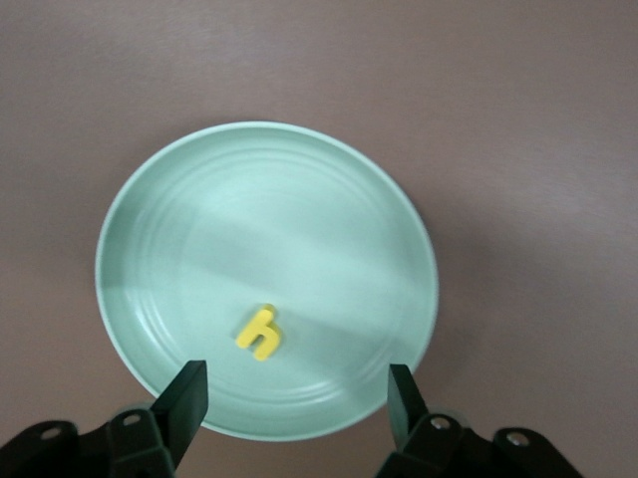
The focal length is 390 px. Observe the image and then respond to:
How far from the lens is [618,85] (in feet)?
0.70

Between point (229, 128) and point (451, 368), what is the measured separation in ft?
0.68

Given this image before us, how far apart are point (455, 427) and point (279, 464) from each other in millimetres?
225

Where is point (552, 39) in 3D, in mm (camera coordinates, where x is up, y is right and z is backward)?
(111, 126, -209)

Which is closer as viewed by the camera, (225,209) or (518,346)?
(225,209)

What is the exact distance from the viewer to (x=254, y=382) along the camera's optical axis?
0.26 metres

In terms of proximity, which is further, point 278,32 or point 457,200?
point 457,200

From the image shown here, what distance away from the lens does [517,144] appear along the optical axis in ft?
0.73

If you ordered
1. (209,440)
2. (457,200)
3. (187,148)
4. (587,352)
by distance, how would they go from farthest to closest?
1. (209,440)
2. (587,352)
3. (457,200)
4. (187,148)

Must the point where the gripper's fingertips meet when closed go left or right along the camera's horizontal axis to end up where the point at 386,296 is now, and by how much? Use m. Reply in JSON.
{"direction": "right", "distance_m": 0.051}

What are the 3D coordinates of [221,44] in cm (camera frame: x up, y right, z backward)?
(11.1, -5.6, -21.4)

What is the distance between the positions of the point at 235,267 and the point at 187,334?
5.9 centimetres

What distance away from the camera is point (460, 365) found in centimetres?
26.2

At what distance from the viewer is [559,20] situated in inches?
8.12

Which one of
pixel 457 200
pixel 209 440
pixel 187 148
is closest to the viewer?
pixel 187 148

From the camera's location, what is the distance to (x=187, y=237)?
241 millimetres

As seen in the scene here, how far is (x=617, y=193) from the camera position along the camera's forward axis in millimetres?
229

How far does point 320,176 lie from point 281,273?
6.6 cm

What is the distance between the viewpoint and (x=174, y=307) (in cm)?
25.2

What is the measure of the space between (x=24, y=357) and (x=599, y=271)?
39.2 cm

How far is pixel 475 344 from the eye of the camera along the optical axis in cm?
25.7

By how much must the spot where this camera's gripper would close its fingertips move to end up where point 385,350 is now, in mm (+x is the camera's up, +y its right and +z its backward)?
(-6, 51, -82)

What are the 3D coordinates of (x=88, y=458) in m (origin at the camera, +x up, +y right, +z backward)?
(-0.059, -0.064, -0.105)

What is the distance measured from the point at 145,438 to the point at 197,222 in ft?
0.49

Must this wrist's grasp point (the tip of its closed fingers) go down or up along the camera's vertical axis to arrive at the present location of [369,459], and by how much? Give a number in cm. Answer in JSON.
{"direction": "down", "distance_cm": 9.9}

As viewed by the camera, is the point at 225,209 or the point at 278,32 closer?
the point at 278,32

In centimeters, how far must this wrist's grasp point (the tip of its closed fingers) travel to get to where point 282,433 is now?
10.8
